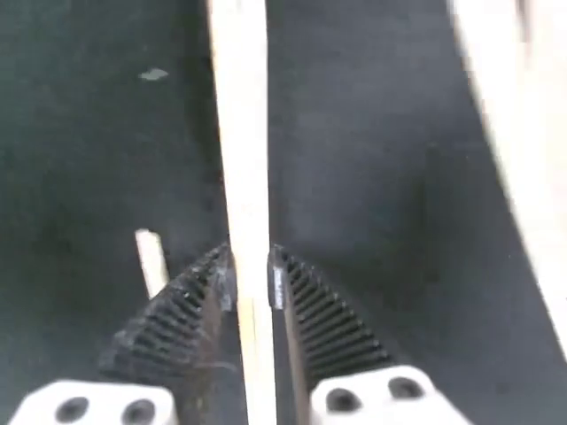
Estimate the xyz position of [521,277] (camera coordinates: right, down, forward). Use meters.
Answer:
(0.095, 0.027, 0.158)

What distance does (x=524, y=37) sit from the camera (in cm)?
11.6

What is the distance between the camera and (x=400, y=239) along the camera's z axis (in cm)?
14.9

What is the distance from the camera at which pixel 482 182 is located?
14.1cm

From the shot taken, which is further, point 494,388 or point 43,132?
point 494,388

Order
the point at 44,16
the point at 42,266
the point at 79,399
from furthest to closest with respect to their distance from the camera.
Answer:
the point at 42,266 → the point at 44,16 → the point at 79,399

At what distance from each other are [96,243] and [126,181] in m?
0.027

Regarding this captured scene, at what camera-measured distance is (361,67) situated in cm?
12.3

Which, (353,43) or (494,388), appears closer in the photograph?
(353,43)

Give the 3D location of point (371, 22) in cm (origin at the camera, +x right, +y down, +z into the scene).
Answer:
(2.7, -5.4, 11.8)

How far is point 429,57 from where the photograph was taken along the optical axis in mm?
123

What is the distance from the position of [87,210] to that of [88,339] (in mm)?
56

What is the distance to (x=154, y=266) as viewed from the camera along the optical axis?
0.147m

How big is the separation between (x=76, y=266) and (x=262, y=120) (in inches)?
3.39

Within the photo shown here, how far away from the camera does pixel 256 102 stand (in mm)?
122

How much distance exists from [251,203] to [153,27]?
5.9cm

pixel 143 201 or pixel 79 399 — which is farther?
pixel 143 201

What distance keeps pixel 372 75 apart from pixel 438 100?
0.077ft

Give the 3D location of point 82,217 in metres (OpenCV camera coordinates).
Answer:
(-0.067, 0.003, 0.138)

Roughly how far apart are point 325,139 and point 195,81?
0.045 metres

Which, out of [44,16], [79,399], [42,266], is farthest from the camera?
[42,266]

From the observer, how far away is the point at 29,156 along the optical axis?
0.129 meters

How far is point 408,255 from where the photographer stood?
15.2 cm
